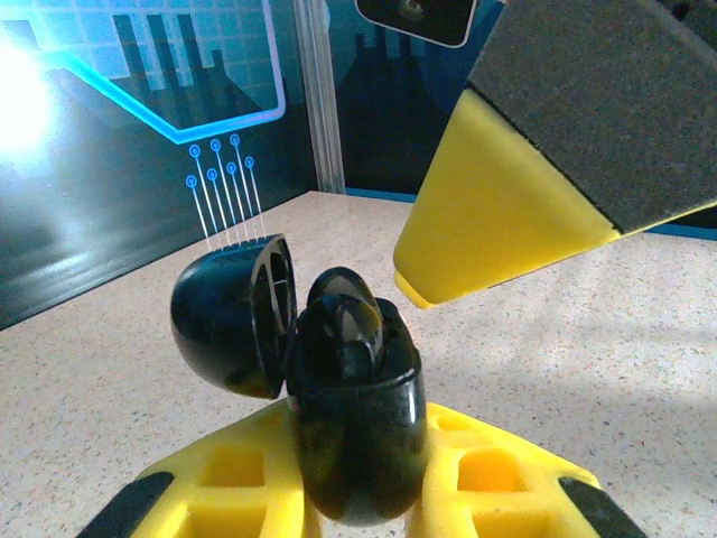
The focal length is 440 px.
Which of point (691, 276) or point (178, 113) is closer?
point (691, 276)

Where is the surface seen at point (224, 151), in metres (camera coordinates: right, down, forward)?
(-0.203, -0.176, 0.659)

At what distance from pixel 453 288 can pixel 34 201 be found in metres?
0.54

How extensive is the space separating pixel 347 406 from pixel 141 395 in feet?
1.15

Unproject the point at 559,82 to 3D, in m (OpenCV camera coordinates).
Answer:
(0.032, -0.029, 0.068)

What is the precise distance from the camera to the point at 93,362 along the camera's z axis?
15.54 inches

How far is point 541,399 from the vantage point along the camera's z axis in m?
0.30

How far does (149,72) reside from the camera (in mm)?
547

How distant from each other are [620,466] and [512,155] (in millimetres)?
256

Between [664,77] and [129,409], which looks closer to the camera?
[664,77]

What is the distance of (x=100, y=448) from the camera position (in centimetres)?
30.1

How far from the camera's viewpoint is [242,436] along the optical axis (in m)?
0.07

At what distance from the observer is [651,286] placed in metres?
0.41

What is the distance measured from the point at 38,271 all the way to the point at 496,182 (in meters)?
0.56

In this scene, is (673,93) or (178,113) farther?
(178,113)

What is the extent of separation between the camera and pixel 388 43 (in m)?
0.68

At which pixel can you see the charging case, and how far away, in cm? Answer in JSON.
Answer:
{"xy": [354, 432], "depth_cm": 5.5}

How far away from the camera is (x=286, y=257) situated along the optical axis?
9.2cm
